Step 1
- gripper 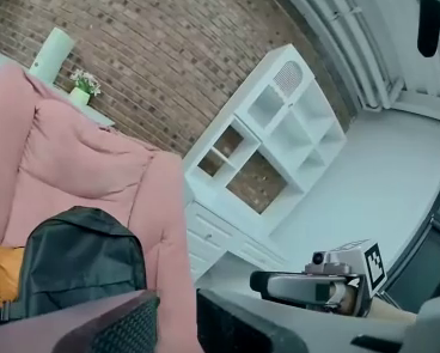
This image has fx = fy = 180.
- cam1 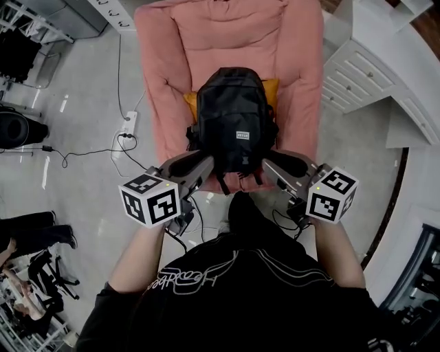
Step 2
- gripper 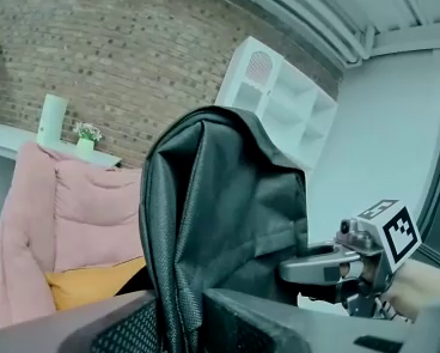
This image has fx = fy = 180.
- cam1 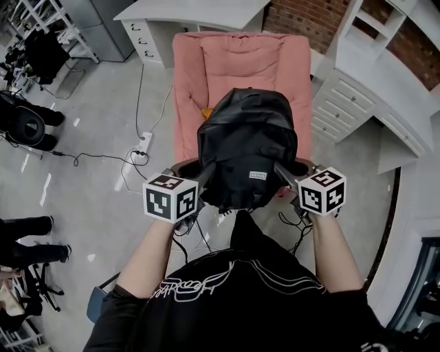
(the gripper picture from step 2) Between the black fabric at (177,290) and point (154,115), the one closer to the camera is the black fabric at (177,290).
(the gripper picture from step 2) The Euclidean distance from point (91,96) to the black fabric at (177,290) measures 1611 mm.
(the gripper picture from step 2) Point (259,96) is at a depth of 1322 mm.
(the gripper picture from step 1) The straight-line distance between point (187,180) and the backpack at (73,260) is 831 mm.
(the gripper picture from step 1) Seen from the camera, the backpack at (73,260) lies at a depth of 229 mm.
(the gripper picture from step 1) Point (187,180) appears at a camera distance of 1049 mm.
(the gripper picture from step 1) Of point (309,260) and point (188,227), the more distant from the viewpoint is point (309,260).
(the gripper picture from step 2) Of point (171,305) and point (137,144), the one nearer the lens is point (171,305).
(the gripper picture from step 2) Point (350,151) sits 1547 mm from the camera.
